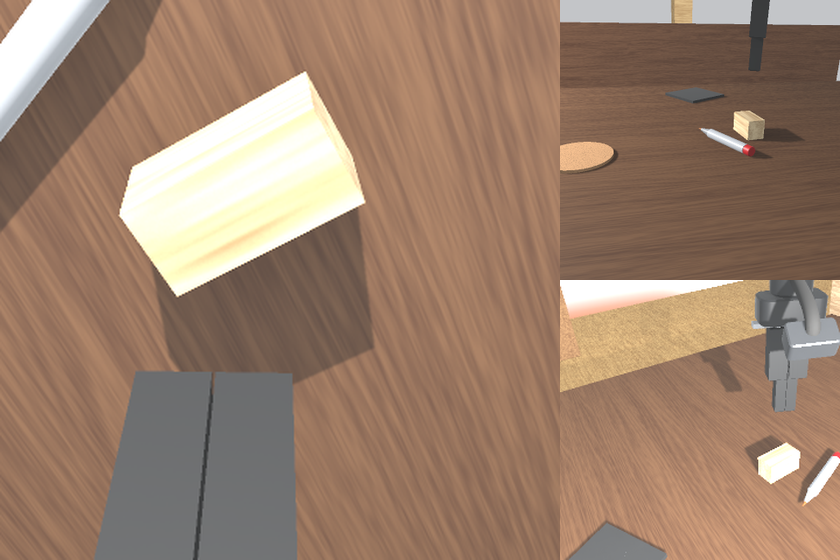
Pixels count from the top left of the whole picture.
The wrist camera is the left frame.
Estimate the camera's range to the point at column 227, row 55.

about 246 mm

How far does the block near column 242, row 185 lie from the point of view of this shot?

about 230 mm

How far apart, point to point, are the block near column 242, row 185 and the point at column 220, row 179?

about 6 mm

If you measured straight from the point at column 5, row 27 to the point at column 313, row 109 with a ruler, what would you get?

about 90 mm

